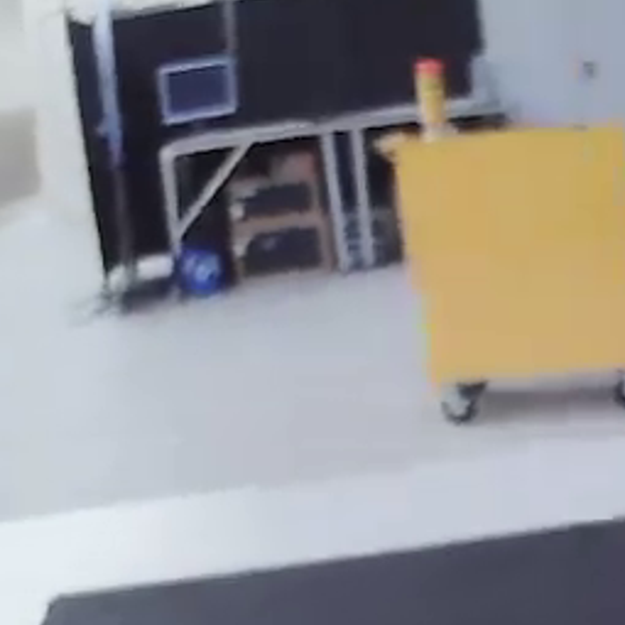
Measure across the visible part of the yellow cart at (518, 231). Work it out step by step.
Real size ≈ 70.2 cm
Opposite edges: (507, 131), (535, 377)
Size in pixels = √((535 - 507)² + (377 - 131)²) = 248 px
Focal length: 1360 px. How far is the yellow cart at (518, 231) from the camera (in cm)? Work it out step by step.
Depth = focal length × real size / size in pixels = 1360 × 70.2 / 248 = 385.0 cm
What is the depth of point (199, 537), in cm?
100.1
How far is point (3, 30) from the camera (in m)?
7.88
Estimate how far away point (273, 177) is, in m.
6.04
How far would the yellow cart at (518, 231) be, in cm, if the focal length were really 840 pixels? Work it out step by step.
Depth = focal length × real size / size in pixels = 840 × 70.2 / 248 = 237.8 cm
